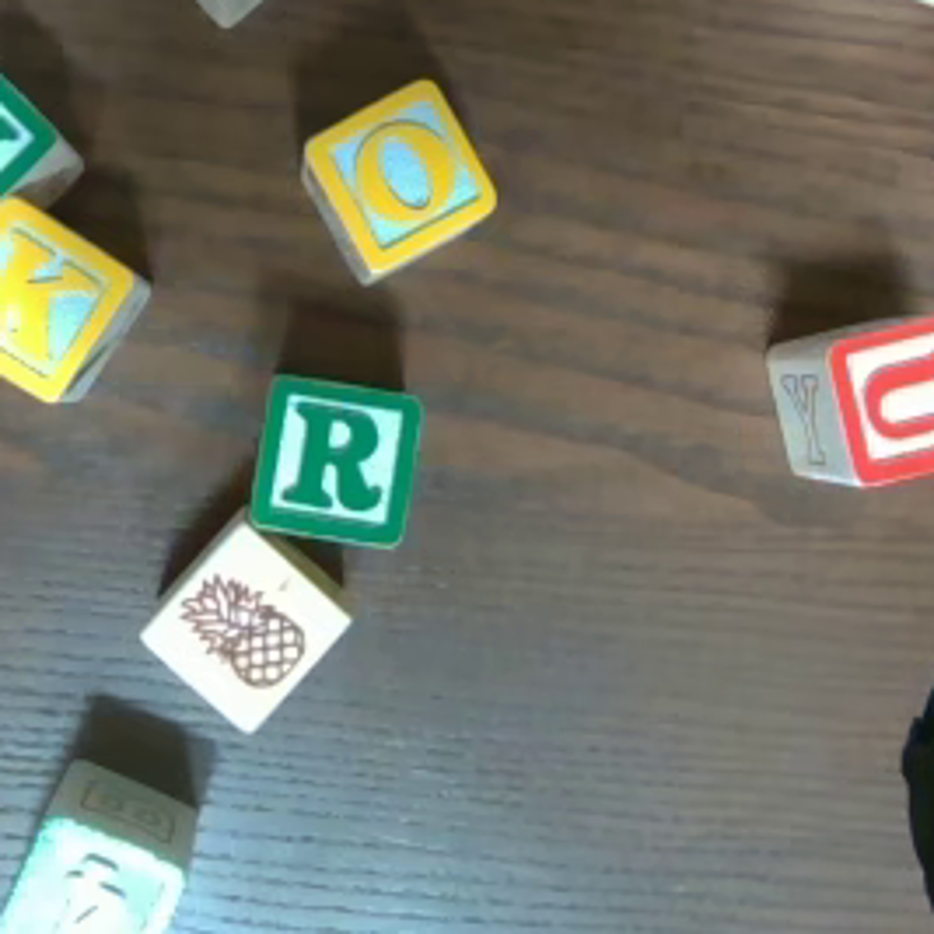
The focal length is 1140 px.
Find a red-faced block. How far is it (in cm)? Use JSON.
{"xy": [876, 386], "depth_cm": 22.8}
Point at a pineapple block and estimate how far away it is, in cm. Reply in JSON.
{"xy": [253, 617], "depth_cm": 21.8}
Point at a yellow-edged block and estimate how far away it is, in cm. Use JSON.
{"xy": [36, 306], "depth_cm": 21.8}
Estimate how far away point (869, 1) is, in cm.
26.3
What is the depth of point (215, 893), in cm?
24.6
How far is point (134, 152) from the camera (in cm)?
25.1
